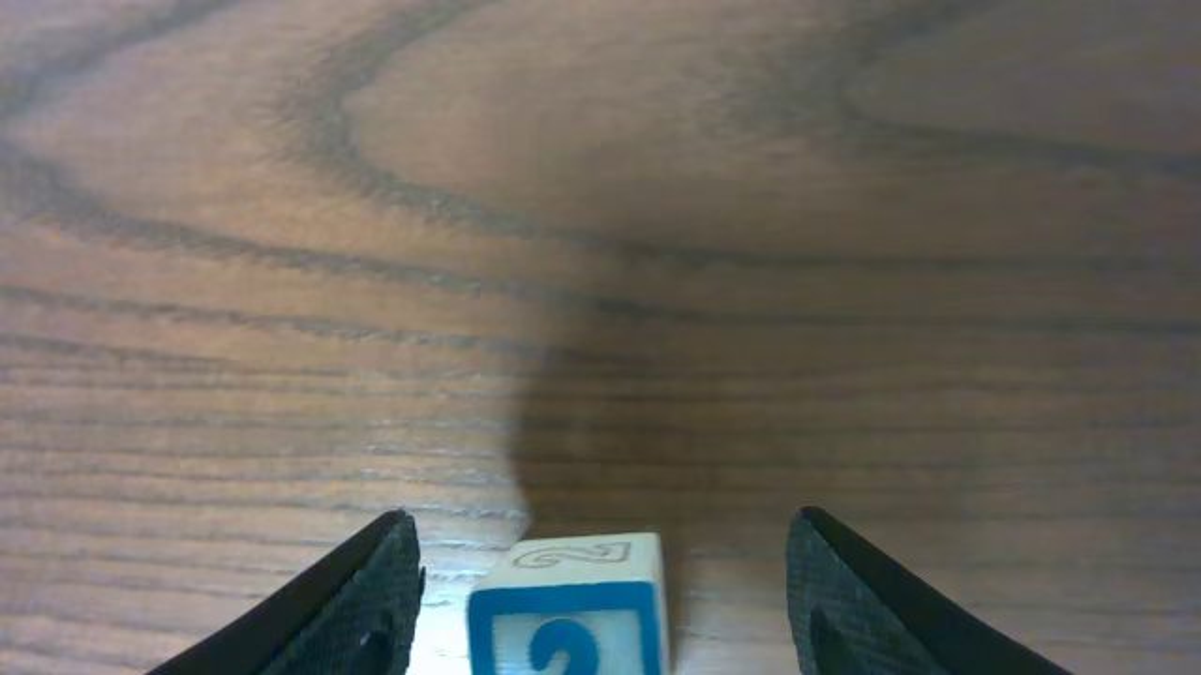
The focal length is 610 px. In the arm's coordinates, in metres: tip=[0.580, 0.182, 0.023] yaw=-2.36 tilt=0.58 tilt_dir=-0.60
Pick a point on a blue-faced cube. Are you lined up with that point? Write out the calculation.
Blue-faced cube: at (565, 608)
Going straight down, the gripper lands at: (593, 558)
Gap right in the image ≈ -0.003 m
Gap up in the image ≈ -0.006 m
Image right, in the arm's axes = (cos(yaw), sin(yaw)) = (cos(-2.36), sin(-2.36)) = (-0.710, -0.704)
Image up, in the arm's axes = (-sin(yaw), cos(yaw)) = (0.704, -0.710)
Move = gap right × image right + gap up × image up = -0.003 × (-0.710, -0.704) + (-0.006) × (0.704, -0.710) = (-0.002, 0.006) m
Target = tip + move = (0.580, 0.182) + (-0.002, 0.006) = (0.578, 0.188) m
Length of the move = √((-0.002)² + 0.006²) = 0.006 m
Lined up (within 0.02 m)? 0.006 < 0.02, so yes
